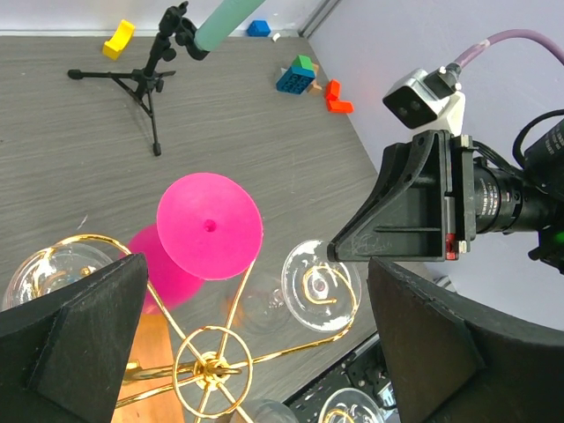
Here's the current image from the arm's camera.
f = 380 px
Question: 600 mm — is the hub closer than that to the camera?
Answer: Yep

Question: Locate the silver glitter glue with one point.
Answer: Not in frame

Question: The spot at (x=225, y=257) or the spot at (x=1, y=250), which one's closer?
Answer: spot at (x=225, y=257)

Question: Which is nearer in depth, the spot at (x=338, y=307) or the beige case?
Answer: Not found

